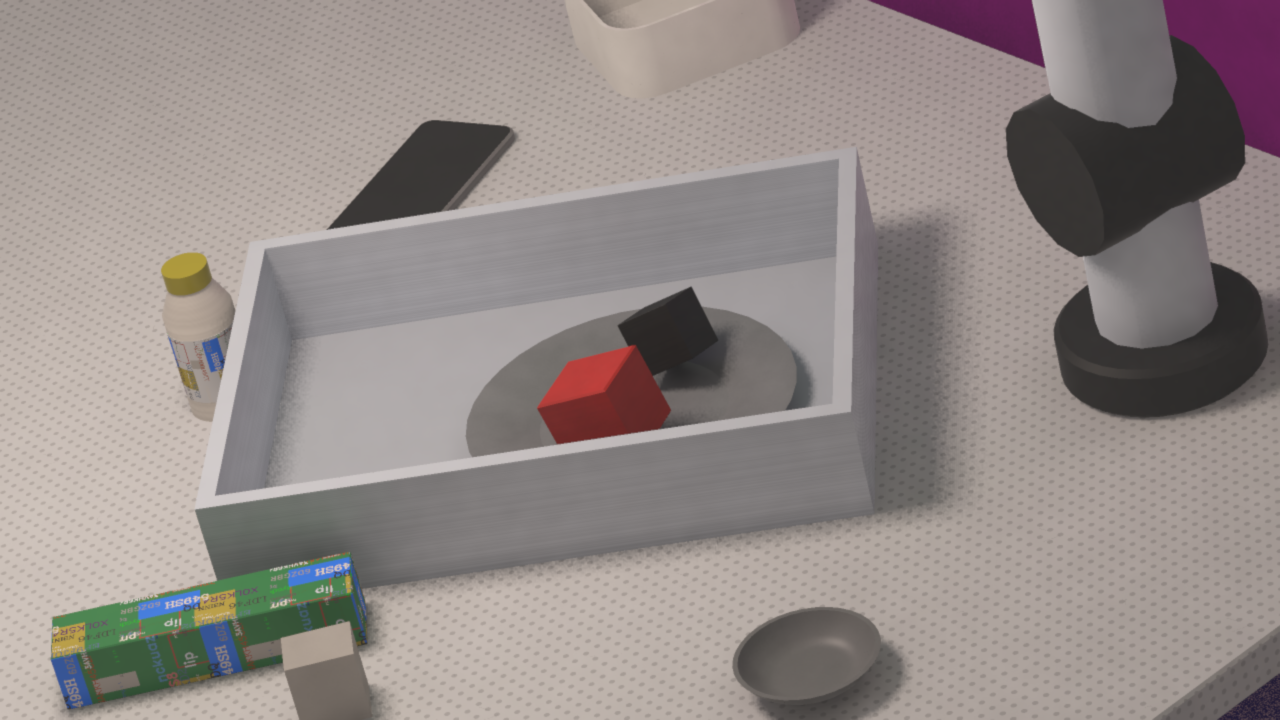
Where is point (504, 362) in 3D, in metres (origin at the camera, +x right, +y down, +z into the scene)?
(-0.087, 0.002, 3.223)

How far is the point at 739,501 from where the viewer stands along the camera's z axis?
3002 millimetres

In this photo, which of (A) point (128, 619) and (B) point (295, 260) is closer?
(A) point (128, 619)

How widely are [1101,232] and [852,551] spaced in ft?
0.78

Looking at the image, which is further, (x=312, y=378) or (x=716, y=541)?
(x=312, y=378)

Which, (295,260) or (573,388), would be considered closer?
(573,388)

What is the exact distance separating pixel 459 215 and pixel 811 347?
0.25 metres

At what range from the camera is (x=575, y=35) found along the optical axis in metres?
3.54

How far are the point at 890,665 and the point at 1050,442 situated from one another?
0.22 metres

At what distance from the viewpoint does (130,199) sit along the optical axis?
3.51 metres

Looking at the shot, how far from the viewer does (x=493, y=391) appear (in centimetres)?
317.3

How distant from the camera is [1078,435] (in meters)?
3.03

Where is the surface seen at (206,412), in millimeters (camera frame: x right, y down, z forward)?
(-278, 34, 3240)

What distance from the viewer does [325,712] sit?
293.3cm

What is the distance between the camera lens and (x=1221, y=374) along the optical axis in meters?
3.01

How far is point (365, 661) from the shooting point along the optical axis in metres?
2.99

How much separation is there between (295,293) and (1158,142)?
63.0 centimetres

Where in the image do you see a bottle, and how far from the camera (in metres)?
(197, 328), 3.203 metres
